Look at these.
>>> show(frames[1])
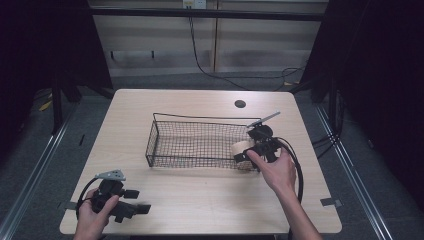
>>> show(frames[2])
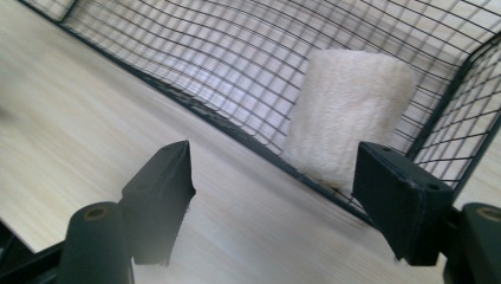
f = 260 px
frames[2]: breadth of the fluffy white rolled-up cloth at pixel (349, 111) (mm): 58
